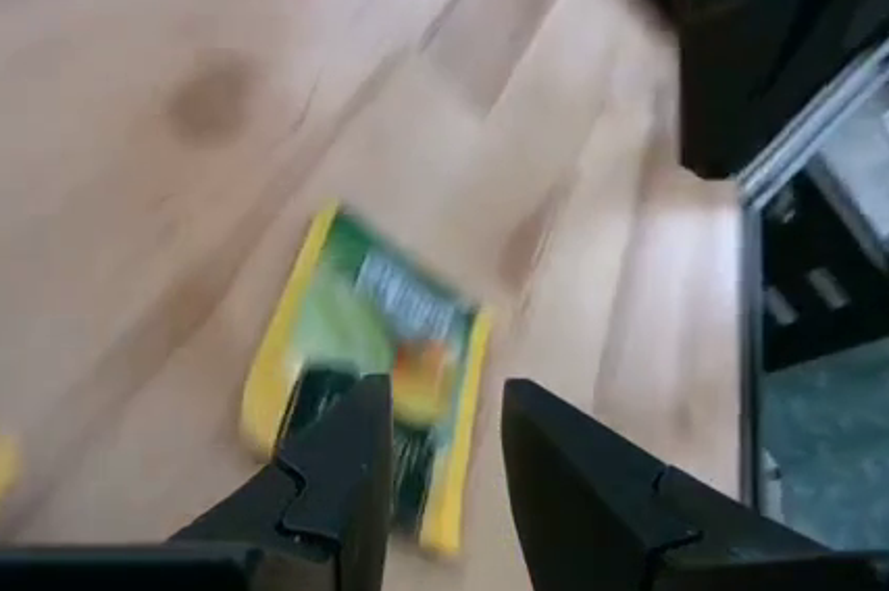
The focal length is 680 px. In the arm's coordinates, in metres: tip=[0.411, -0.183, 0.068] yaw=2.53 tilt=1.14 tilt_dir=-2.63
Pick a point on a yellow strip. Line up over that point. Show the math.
Yellow strip: at (271, 381)
Spot straight below the gripper: (266, 497)
Gap right in the picture ≈ -0.004 m
Gap up in the picture ≈ 0.025 m
Picture right, in the arm's axes = (cos(yaw), sin(yaw)) = (cos(2.53), sin(2.53)) = (-0.819, 0.574)
Picture up, in the arm's axes = (-sin(yaw), cos(yaw)) = (-0.574, -0.819)
Move = gap right × picture right + gap up × picture up = -0.004 × (-0.819, 0.574) + 0.025 × (-0.574, -0.819) = (-0.011, -0.023) m
Goal = tip + move = (0.411, -0.183) + (-0.011, -0.023) = (0.400, -0.206) m
Distance to move = √((-0.011)² + (-0.023)²) = 0.025 m
Already lined up (within 0.02 m)? 0.025 ≥ 0.02, so no
